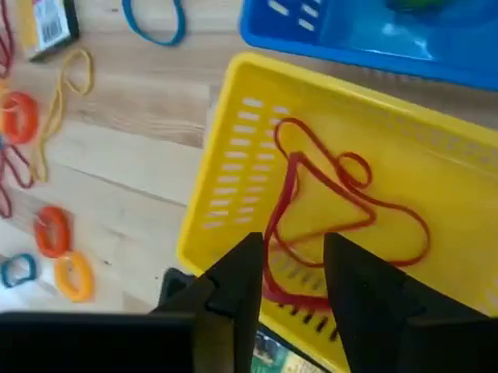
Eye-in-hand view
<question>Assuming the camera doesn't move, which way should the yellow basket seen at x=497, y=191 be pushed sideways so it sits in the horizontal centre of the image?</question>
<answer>Left</answer>
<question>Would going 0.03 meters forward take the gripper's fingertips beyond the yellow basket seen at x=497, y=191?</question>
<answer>No</answer>
